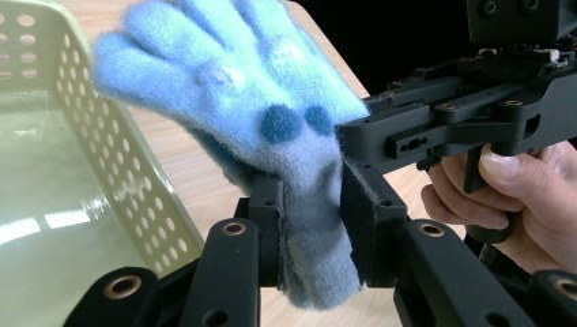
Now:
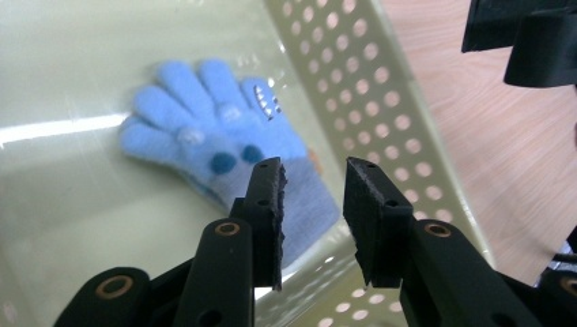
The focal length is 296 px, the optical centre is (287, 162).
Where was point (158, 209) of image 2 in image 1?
out of view
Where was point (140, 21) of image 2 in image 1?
out of view
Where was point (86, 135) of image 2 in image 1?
out of view
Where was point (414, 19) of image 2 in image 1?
hidden
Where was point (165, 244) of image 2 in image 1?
out of view
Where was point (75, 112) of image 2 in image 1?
out of view
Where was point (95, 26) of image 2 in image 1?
out of view
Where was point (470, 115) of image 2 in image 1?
hidden
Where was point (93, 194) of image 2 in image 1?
out of view
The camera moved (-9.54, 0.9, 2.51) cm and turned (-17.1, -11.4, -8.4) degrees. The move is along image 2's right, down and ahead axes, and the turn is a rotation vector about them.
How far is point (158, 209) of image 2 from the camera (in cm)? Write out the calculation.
In image 1: out of view, so can't triangulate
Depth by eye ≈ 16.7 cm
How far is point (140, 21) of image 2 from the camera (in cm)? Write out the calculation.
In image 1: out of view, so can't triangulate
Depth by eye ≈ 18.1 cm
